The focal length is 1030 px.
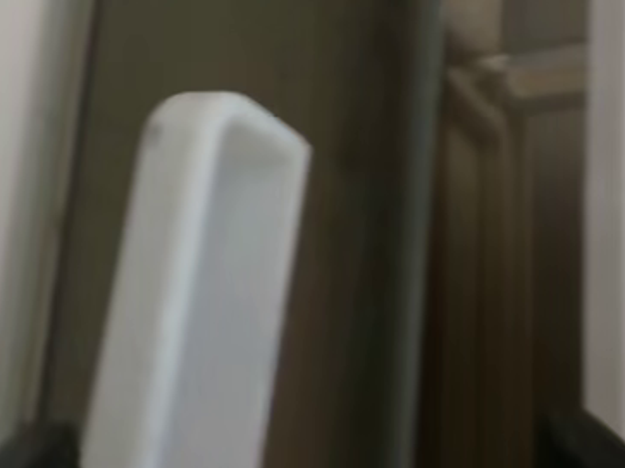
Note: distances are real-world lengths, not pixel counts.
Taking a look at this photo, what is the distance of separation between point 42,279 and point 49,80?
0.045 m

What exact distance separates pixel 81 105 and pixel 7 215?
0.119 feet

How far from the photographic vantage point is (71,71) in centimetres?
24.0

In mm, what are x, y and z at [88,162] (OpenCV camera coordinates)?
(-53, -17, 242)

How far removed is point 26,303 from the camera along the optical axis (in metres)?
0.225

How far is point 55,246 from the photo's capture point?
0.232m

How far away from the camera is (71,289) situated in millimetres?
235

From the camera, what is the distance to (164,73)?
27.2 cm

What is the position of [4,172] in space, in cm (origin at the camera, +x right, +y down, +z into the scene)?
(-6.6, -1.3, 21.9)

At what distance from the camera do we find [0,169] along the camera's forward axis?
21.8 centimetres

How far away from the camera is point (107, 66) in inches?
9.85

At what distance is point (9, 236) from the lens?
0.221 m

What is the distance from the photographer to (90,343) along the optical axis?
239 millimetres

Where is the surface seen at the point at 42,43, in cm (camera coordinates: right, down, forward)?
(-6.1, -4.3, 23.1)
